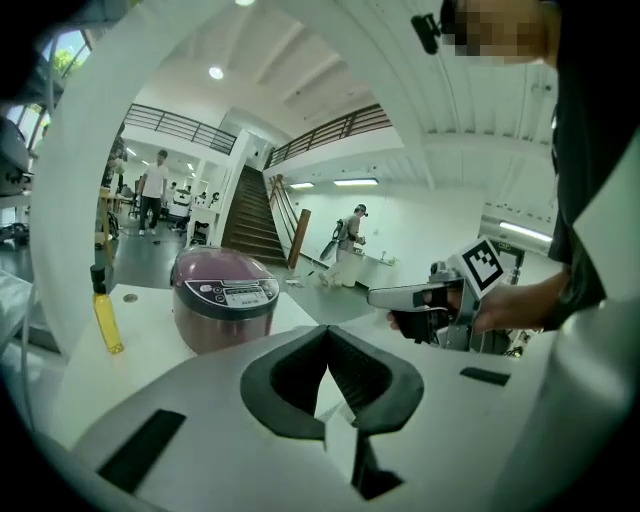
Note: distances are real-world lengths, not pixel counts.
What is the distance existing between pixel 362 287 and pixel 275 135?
24.157 feet

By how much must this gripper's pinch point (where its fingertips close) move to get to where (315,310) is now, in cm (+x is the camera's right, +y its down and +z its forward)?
(-10.7, 64.8, 168.4)

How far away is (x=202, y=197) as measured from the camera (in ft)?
12.830

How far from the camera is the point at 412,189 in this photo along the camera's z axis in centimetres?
271.5

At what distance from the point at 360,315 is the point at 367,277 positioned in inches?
55.48

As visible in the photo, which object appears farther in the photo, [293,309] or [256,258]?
[256,258]

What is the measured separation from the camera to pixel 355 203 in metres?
3.706

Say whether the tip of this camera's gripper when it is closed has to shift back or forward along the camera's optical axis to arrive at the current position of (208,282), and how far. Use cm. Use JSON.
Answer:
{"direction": "forward", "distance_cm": 13.6}

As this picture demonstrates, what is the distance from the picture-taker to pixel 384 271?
2612mm

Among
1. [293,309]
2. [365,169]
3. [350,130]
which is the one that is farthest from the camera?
[365,169]

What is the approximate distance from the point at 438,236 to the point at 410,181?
1319mm

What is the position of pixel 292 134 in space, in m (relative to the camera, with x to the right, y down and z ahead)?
(-1.386, -5.360, 5.630)

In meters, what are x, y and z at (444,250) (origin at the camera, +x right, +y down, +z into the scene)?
(2.114, -0.061, 2.219)

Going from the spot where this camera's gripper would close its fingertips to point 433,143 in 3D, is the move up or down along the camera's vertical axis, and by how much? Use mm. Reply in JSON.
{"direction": "up", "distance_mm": 1448}

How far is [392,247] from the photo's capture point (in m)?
2.905

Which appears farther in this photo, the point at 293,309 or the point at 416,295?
the point at 293,309

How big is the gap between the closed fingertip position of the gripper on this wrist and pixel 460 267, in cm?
18.7

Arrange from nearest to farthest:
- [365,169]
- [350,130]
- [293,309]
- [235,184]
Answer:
[293,309], [235,184], [350,130], [365,169]

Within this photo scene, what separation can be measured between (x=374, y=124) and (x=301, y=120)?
5.476 metres

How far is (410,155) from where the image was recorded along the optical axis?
176.0cm

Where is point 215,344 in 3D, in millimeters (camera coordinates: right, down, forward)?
(-207, 174, 226)

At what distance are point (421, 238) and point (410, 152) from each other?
5.030 feet

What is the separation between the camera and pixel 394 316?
21.5cm

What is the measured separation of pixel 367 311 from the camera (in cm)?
214.6

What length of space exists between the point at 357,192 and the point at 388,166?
116.5 cm

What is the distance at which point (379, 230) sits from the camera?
3.156m

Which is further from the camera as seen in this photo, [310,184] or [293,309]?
[310,184]
